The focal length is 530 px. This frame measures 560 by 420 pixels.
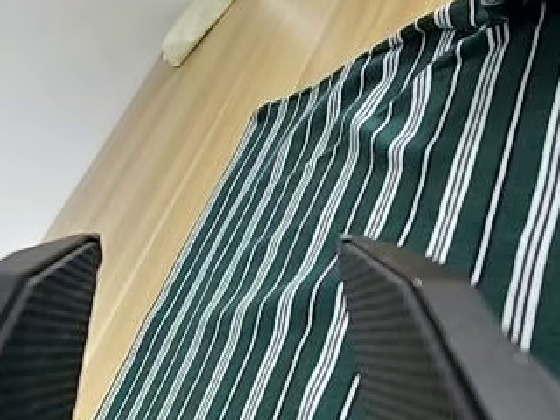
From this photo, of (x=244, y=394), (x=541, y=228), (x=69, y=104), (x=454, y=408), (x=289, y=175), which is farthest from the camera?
(x=69, y=104)

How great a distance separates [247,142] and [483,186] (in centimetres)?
23.7

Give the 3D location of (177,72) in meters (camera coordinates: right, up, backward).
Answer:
(-0.144, 0.194, -0.727)

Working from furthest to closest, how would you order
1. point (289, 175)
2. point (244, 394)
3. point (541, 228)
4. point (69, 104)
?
point (69, 104) > point (289, 175) > point (244, 394) > point (541, 228)

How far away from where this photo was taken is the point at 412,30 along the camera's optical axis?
0.978ft

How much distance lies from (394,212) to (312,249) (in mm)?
52

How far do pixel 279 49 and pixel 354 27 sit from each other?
0.107m

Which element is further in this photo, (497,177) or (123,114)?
(123,114)

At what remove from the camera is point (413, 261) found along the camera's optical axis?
3.29 inches

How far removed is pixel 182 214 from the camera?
1.433 feet

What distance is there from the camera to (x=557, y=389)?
64mm

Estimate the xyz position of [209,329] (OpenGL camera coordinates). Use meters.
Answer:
(-0.041, -0.068, -0.302)

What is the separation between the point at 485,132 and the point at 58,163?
637 millimetres

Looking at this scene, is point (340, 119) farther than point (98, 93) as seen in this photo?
No

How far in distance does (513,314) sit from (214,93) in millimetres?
442

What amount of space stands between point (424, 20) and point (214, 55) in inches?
15.79

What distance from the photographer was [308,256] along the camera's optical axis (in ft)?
0.882

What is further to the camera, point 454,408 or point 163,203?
point 163,203

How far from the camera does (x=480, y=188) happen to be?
0.664 feet

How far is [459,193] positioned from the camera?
0.686ft

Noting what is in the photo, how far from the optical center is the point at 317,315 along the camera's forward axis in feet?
0.775

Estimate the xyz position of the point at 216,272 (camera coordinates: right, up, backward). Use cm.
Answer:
(-4.2, -4.0, -34.0)

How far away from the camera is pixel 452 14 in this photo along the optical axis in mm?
267
